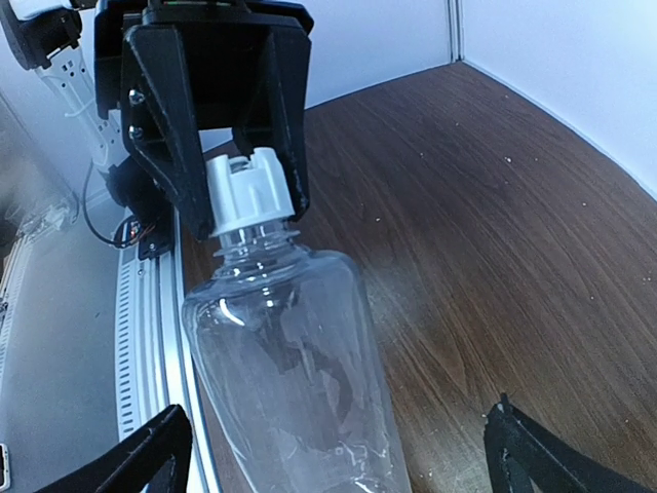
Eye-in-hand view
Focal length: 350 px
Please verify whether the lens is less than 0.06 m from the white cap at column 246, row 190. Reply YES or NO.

NO

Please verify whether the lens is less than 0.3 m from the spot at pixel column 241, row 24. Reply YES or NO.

YES

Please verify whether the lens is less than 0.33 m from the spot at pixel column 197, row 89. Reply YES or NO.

YES

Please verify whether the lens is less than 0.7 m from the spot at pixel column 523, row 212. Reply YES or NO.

YES

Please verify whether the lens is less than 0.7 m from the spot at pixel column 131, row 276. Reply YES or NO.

YES

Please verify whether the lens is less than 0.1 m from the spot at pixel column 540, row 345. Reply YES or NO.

NO

